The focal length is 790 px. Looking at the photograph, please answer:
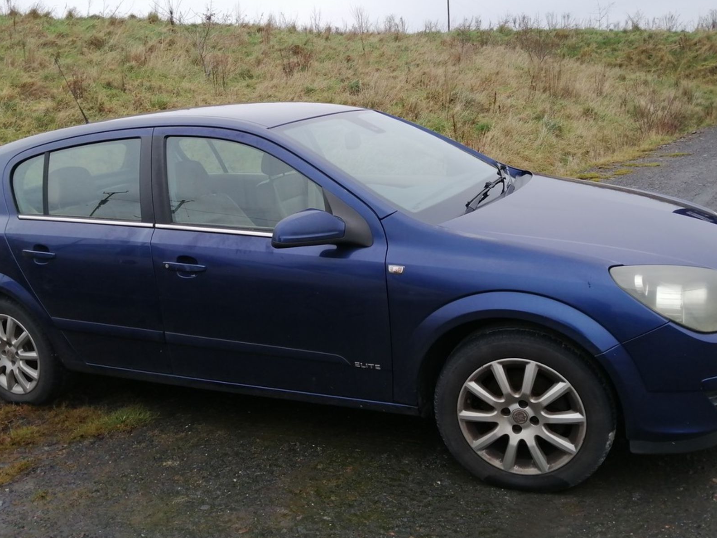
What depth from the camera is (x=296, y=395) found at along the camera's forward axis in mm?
3716

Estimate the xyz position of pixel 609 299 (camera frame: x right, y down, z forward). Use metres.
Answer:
(0.94, 0.11, 2.97)

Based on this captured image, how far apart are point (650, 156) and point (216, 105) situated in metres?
8.50

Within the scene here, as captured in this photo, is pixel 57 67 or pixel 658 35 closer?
pixel 57 67

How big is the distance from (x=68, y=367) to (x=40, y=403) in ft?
1.23

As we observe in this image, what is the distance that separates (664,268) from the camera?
9.95 feet

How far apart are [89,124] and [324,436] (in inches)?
84.7

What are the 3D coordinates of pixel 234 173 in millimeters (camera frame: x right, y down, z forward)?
(-599, -462, 3833)

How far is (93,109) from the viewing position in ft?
40.6

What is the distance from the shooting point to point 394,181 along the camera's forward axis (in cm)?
381

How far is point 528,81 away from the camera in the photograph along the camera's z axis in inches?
670

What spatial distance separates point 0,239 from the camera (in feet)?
14.4

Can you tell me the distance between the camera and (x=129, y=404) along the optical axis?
14.9ft

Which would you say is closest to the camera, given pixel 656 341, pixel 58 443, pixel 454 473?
pixel 656 341

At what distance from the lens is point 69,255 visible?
4.11m

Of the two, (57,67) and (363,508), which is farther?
(57,67)

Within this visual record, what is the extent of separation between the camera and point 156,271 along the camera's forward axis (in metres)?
3.84

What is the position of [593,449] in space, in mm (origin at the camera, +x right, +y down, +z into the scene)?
(914, 704, 3092)

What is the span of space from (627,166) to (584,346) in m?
8.17

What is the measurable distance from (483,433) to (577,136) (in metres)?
10.4

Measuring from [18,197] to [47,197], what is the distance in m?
0.23

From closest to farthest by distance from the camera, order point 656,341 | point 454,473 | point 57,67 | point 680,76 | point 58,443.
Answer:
point 656,341
point 454,473
point 58,443
point 57,67
point 680,76
